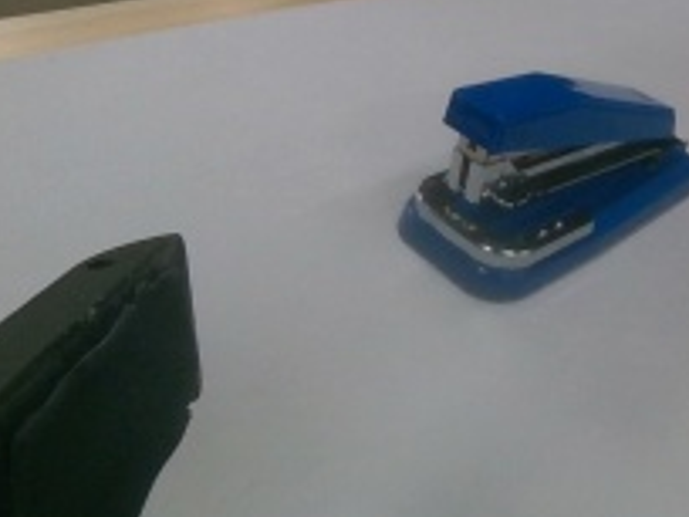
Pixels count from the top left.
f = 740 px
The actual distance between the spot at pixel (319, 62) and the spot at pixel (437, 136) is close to 0.087 m.
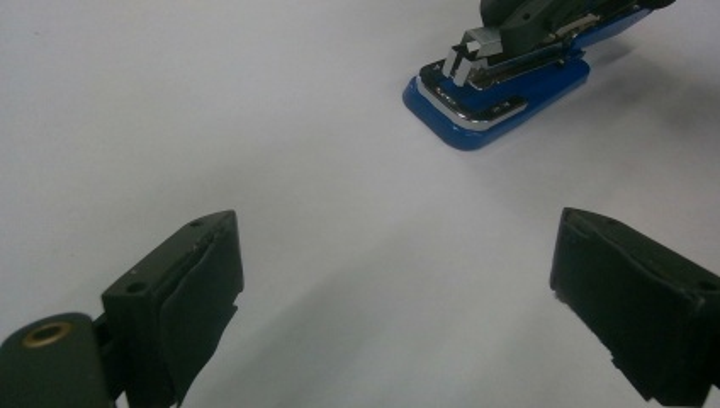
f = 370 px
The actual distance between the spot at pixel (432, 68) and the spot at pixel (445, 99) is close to 0.024 m.
